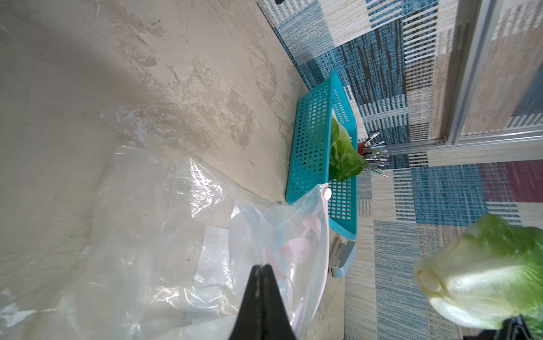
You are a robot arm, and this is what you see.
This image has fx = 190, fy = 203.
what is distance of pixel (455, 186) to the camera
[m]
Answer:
About 0.678 m.
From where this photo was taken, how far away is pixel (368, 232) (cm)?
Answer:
About 79.4 cm.
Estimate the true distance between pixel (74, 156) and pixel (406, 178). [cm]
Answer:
About 96.7 cm.
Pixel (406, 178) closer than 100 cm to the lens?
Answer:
Yes.
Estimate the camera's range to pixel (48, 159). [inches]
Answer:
About 5.9 in.
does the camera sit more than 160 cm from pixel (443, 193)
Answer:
No.
